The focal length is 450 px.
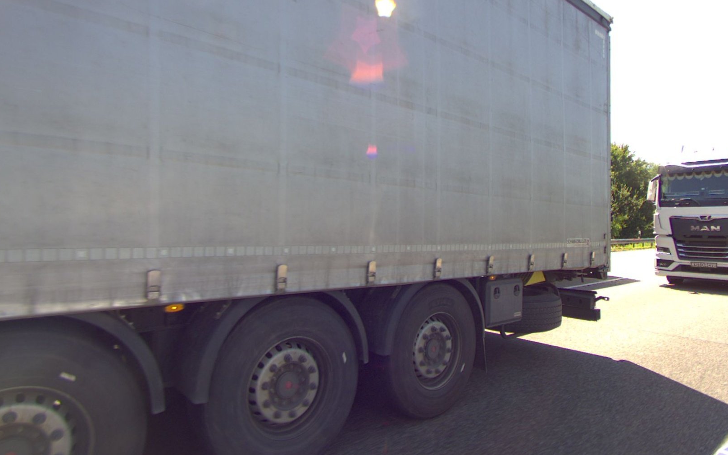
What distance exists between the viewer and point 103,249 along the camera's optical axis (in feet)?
6.16

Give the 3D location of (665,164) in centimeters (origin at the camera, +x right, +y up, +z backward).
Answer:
(825, 165, -1204)

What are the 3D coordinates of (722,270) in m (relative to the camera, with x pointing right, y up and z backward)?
(8.89, -1.01, -10.87)

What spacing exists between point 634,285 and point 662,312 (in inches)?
157

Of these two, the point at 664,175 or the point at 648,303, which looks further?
the point at 664,175

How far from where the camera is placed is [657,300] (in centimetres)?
900

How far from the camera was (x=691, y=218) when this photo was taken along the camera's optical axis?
11.4m

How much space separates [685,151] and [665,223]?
200cm

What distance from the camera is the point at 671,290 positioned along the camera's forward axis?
34.8ft

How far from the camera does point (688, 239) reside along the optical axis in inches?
453

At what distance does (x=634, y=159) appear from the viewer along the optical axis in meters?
48.4

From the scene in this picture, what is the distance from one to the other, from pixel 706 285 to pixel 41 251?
14.0 m

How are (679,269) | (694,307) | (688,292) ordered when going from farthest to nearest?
1. (679,269)
2. (688,292)
3. (694,307)

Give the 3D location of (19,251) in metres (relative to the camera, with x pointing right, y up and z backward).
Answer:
(-1.31, -0.09, -1.74)

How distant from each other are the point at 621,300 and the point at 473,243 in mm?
7353

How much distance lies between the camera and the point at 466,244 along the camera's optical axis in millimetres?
3417

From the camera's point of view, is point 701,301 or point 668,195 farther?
point 668,195

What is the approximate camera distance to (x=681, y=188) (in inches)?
501

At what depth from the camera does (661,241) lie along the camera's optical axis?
39.4ft

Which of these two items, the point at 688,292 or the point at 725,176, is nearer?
the point at 688,292

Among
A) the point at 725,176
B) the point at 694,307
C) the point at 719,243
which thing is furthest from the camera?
the point at 725,176

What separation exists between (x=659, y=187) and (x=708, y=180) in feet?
6.05

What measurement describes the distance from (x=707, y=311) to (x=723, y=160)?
17.5ft
